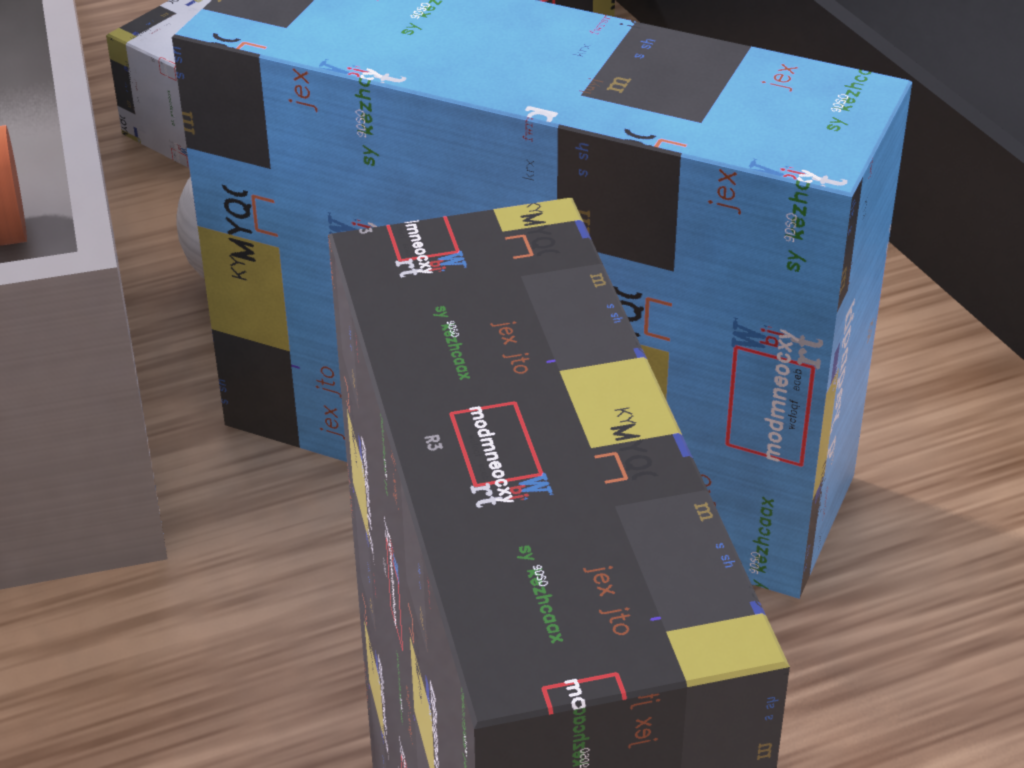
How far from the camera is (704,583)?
0.357 metres

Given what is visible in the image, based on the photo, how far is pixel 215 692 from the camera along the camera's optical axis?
0.600 m

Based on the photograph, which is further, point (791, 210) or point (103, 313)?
point (103, 313)

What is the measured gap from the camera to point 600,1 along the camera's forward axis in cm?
88.1

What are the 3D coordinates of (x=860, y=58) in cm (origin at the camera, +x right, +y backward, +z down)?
(13.3, -74.8, -12.4)

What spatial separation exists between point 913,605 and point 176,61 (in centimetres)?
28.5

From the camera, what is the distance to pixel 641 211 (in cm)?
55.6

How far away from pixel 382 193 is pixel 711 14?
29.3cm

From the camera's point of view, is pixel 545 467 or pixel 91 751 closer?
pixel 545 467

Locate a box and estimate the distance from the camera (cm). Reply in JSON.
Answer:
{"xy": [658, 173], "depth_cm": 54.6}

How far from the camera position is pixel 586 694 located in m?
0.337

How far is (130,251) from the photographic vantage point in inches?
30.28

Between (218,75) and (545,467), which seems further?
(218,75)

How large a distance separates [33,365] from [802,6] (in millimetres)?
351

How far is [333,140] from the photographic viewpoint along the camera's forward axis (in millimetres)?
587

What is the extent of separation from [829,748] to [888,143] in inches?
7.01

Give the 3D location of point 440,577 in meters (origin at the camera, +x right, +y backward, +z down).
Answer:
(-0.013, -0.358, 0.035)

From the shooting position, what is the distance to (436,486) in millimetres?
376
